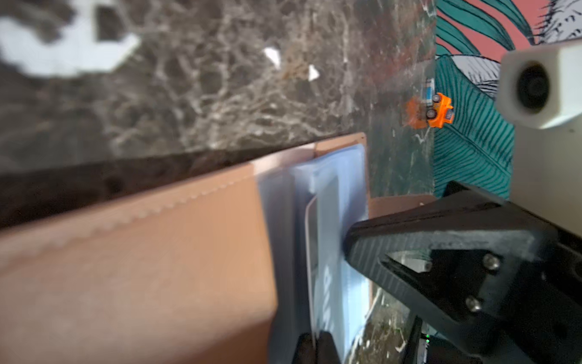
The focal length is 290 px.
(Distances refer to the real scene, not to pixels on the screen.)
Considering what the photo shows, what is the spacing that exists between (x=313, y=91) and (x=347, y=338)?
0.112 metres

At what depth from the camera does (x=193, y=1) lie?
0.071 meters

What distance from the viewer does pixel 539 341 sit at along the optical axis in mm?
115

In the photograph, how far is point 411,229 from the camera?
0.413 ft

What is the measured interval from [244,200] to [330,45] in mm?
92

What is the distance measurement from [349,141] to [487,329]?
4.17 inches

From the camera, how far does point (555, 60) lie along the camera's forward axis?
0.349 feet

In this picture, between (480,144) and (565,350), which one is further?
(480,144)

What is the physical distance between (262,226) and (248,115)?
0.103 ft

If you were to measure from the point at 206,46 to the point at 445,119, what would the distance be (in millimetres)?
427

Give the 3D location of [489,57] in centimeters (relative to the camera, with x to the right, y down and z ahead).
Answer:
(37.5, -22.0, 51.3)

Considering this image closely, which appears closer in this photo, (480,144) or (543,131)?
(543,131)

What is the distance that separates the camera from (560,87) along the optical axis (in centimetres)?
10.6

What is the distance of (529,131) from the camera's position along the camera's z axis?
13.0 cm

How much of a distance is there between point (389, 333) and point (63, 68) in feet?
0.926

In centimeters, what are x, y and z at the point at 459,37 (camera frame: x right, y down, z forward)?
(33.0, -26.3, 53.7)

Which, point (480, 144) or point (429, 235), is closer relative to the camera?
point (429, 235)

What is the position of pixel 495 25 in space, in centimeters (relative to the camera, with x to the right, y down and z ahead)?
(37.8, -27.1, 50.3)

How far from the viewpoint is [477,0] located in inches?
20.17

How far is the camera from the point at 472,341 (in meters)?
0.128

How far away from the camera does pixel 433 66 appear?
0.472 m

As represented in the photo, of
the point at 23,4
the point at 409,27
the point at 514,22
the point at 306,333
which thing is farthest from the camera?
the point at 514,22

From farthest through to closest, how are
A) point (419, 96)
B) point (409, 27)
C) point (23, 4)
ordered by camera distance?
1. point (419, 96)
2. point (409, 27)
3. point (23, 4)
